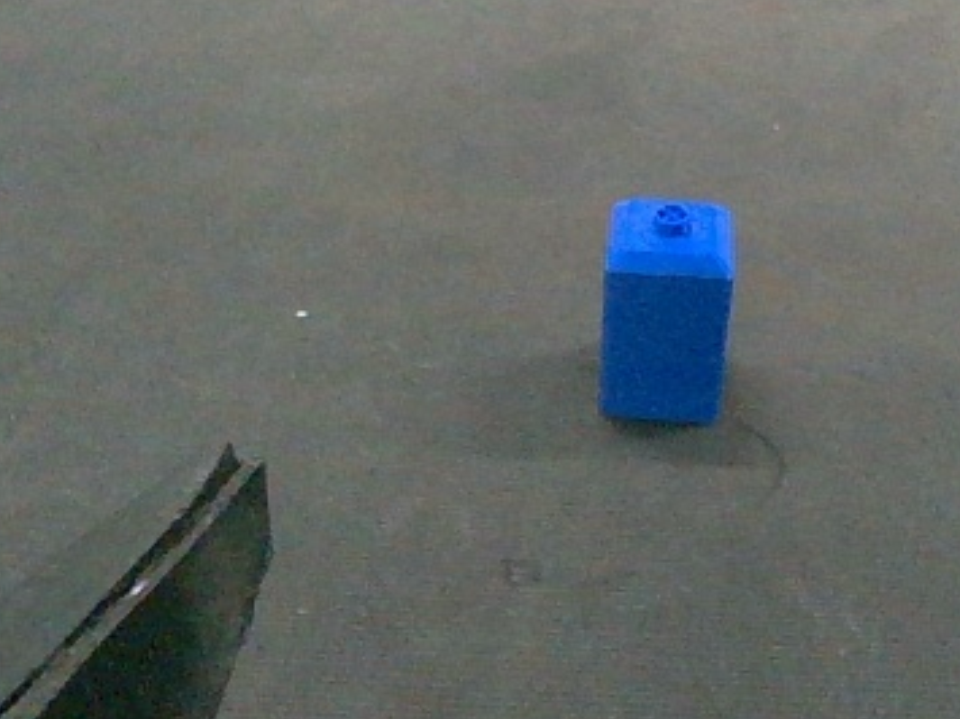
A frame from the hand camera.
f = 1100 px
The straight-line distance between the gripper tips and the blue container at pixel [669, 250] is 28.4 centimetres.
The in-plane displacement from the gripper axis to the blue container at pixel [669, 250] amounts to 0.7 centimetres right and 13.6 centimetres down.
